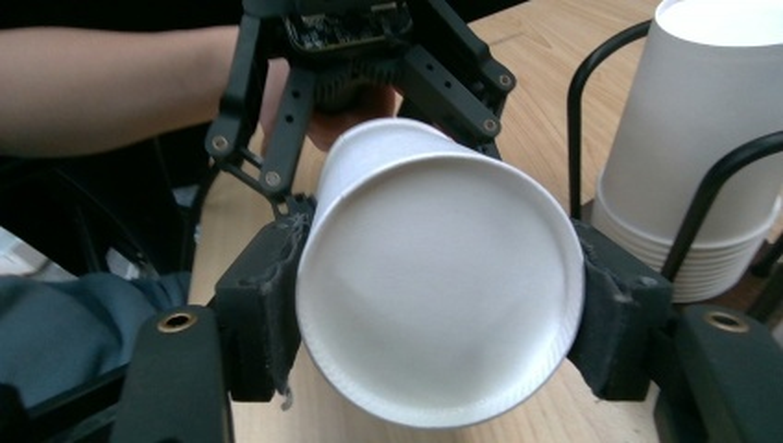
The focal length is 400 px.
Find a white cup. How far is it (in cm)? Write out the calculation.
Position in the image: (442, 285)
Endpoints: (306, 247), (579, 315)
Apparent size = sqrt((579 - 306)^2 + (315 - 247)^2) = 281 px
Physical size: about 5.4 cm
Distance from the camera = focal length * physical size / apparent size = 400 * 5.4 / 281 = 7.7 cm
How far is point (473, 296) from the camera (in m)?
0.078
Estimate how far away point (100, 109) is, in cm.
27.7
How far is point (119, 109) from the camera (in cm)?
27.8
